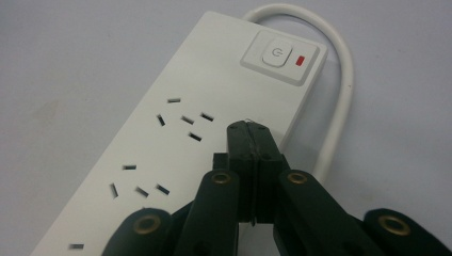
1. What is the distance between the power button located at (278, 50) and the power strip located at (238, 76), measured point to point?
Just about 1.1 inches.
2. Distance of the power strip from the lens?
Its depth is about 5.3 inches.
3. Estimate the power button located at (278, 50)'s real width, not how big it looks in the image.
Close to 0.5 inches.
